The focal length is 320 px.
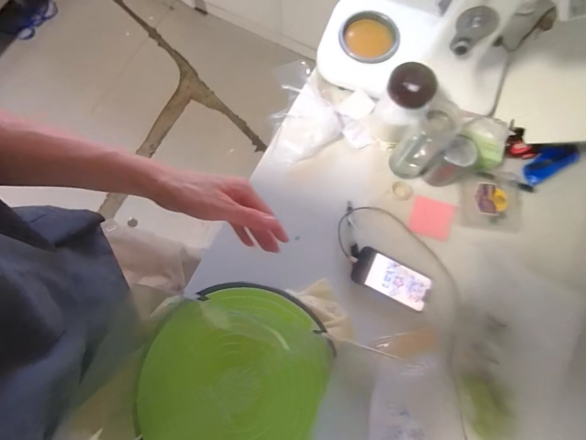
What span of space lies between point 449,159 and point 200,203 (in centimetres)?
44.9

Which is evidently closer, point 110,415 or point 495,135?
point 110,415

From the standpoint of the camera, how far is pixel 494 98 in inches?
27.22

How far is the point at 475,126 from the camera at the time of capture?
24.29 inches

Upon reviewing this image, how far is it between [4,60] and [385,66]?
79.74 inches

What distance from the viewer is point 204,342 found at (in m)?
0.47

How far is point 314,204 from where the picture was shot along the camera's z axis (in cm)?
65.1

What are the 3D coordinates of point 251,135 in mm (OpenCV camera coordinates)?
(-204, -414, 1590)

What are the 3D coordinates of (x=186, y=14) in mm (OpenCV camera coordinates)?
(-554, -1074, 1696)

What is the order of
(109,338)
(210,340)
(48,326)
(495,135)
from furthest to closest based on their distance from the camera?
1. (495,135)
2. (210,340)
3. (109,338)
4. (48,326)

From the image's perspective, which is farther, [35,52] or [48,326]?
[35,52]

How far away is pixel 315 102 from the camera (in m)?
0.68

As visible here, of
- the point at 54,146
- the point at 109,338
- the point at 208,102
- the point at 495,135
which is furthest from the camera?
the point at 208,102

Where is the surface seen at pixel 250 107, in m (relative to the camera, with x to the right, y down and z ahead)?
(-0.240, -0.642, 1.848)

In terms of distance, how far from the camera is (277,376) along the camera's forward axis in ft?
1.51

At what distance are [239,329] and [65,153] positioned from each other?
1.019 ft

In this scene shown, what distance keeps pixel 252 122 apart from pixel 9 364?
1782mm

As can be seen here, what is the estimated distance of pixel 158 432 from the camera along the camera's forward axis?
43.8 cm

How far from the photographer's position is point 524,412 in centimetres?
54.2

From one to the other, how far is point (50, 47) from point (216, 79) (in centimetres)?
86.9

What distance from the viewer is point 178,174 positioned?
1.156 feet

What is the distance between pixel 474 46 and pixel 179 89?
1406mm

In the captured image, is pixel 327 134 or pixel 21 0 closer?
pixel 327 134
